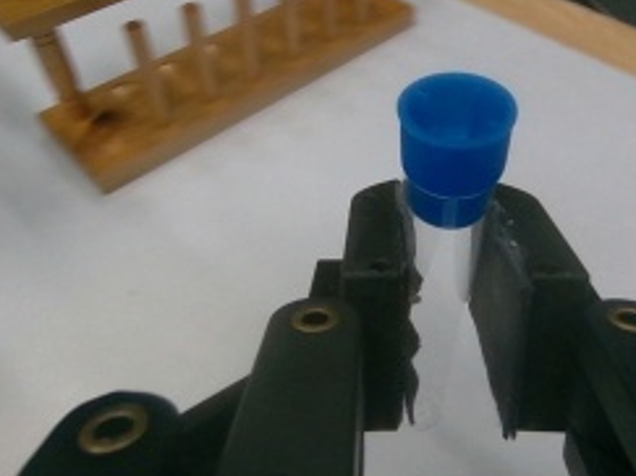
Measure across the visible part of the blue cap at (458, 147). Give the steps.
Physical size ≈ 1.9 cm
Edges: (458, 74), (458, 228)
Size in pixels = 228 - 74 = 154 px
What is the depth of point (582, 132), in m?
0.336
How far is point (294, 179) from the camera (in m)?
0.303
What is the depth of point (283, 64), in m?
0.346
